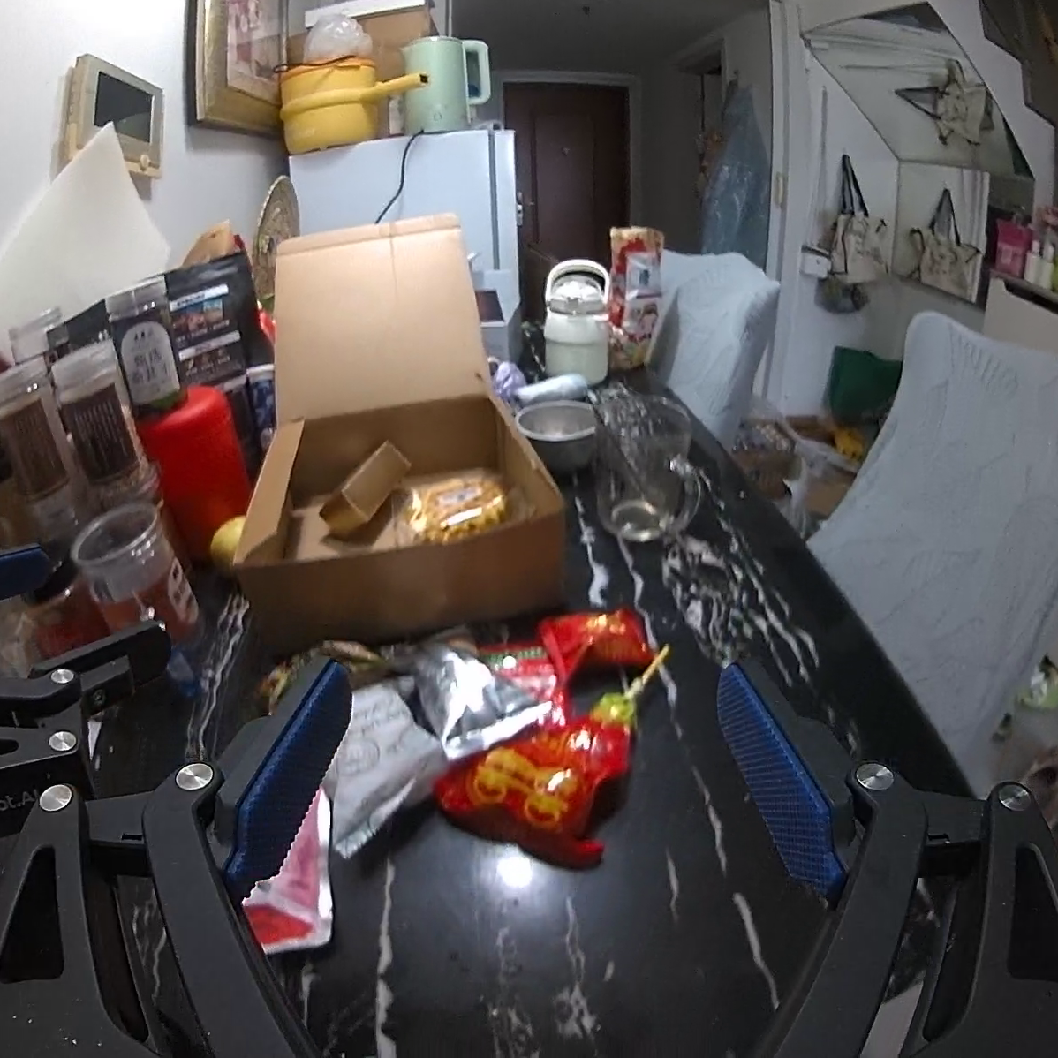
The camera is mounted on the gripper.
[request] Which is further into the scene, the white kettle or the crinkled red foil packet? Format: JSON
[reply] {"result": "white kettle"}
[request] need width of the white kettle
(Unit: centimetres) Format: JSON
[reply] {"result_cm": 9.6}
